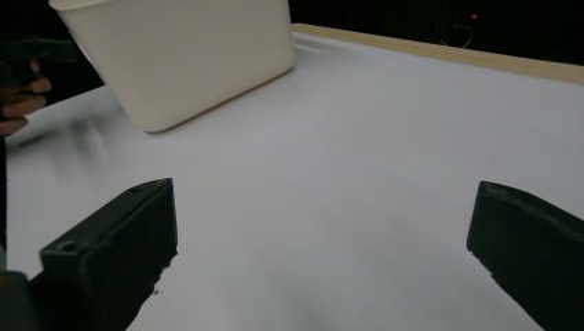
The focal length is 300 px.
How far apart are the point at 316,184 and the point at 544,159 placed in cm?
17.3

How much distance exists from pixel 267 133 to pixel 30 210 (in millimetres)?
252

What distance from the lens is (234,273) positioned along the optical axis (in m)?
0.201

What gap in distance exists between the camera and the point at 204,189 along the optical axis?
10.71 inches

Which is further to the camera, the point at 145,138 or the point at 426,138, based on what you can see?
the point at 145,138

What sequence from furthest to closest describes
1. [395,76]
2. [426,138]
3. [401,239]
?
1. [395,76]
2. [426,138]
3. [401,239]

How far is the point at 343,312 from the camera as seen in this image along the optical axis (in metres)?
0.169

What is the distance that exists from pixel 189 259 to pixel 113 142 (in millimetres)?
237

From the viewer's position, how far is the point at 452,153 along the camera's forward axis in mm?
245

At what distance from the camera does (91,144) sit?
1.258 ft

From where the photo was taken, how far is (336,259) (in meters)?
0.194

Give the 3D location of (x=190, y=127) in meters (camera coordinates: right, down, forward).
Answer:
(-0.122, -0.046, 0.364)

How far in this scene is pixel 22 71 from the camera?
0.364 m

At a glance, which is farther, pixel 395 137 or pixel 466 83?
pixel 466 83

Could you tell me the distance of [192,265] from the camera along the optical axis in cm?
21.3

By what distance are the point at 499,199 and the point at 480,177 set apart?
17.3cm

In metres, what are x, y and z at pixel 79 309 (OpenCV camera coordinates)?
(-0.039, 0.027, 0.055)
